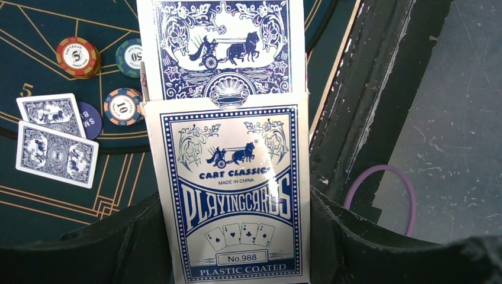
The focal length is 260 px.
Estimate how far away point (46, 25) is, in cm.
28.0
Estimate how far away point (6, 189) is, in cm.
30.3
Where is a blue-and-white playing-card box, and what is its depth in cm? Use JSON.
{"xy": [224, 47], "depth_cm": 9.7}
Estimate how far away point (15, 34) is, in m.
0.28
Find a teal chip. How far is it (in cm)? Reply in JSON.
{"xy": [128, 54], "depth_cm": 28.1}
